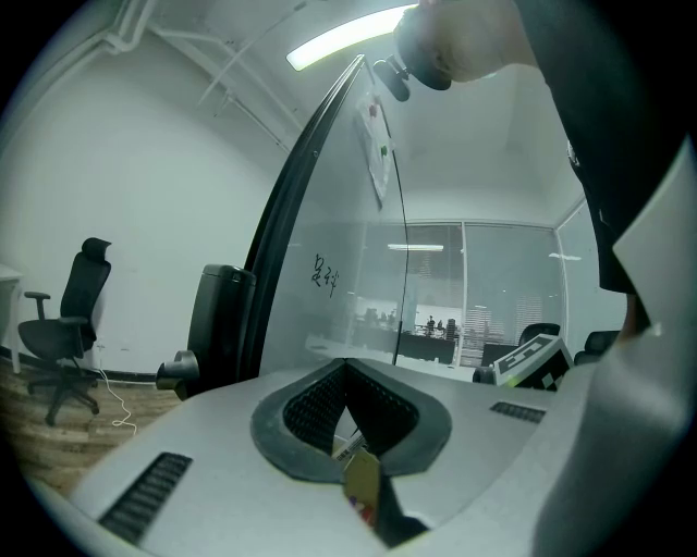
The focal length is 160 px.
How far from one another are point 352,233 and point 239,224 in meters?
1.944

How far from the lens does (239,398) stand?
0.055 metres

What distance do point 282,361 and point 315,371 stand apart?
36 millimetres

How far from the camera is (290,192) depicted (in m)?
0.100

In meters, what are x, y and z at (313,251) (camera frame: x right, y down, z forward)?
(-0.027, -0.022, 0.133)

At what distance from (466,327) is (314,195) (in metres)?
1.829

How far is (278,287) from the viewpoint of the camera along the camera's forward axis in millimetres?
100

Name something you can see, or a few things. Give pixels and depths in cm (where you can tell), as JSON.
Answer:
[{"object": "office chair", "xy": [65, 325]}, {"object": "black cylinder", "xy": [217, 321], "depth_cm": 5.9}]

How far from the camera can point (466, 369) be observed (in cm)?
126.4

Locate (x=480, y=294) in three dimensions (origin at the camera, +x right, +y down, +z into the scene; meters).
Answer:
(1.364, 0.159, 1.391)

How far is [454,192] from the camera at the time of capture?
1722mm

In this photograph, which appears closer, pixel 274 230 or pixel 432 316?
pixel 274 230

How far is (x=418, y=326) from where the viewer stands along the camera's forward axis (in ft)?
5.190

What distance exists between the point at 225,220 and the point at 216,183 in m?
0.425

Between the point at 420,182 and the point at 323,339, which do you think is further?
the point at 420,182

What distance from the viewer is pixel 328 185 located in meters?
0.143

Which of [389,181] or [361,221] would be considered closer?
[361,221]

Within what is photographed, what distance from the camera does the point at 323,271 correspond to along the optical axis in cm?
15.1
